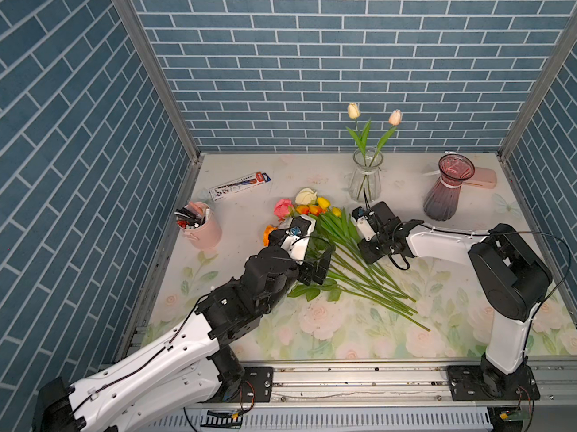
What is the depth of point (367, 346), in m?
0.811
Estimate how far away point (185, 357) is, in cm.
47.9
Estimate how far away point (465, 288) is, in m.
0.913
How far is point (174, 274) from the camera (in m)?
0.930
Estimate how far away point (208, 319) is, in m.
0.511
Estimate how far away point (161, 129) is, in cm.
106.7
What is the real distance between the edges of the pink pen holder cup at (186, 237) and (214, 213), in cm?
9.8
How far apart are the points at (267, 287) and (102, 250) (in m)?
0.508
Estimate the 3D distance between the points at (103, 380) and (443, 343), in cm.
70.8
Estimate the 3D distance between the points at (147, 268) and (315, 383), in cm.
59.9
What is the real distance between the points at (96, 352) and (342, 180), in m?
0.811
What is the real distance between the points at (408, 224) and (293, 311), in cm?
39.3
